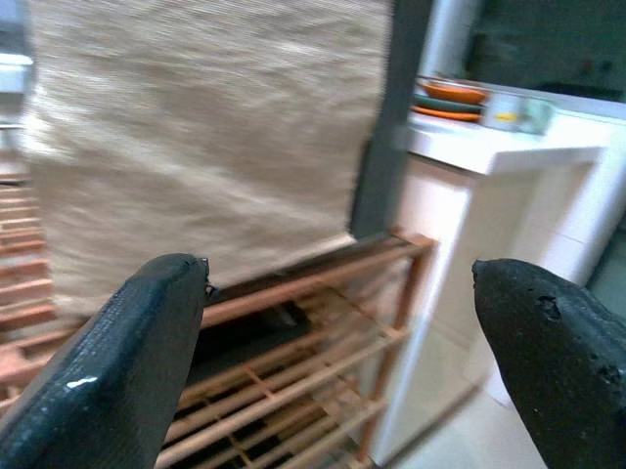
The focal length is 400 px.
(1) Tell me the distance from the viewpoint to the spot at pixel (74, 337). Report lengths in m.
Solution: 0.063 m, roughly.
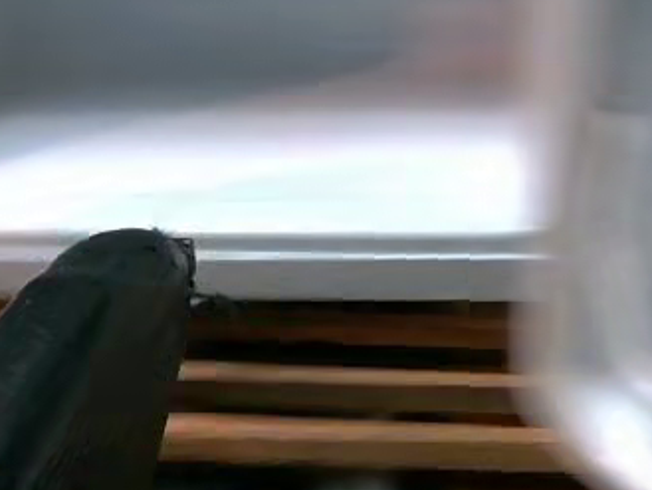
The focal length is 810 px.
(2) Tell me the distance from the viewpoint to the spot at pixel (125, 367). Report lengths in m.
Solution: 0.079 m, roughly.
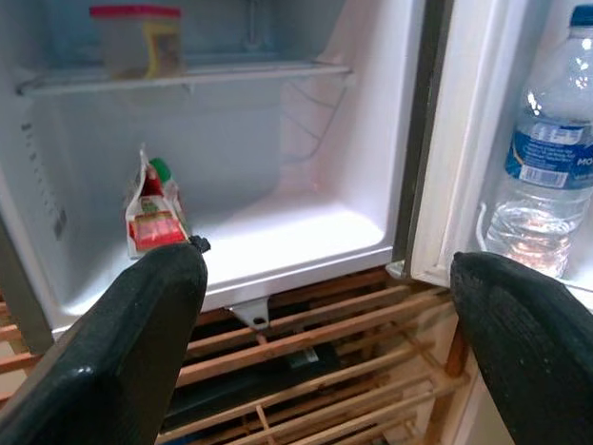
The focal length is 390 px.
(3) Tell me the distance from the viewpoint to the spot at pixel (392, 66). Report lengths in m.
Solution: 0.398 m, roughly.
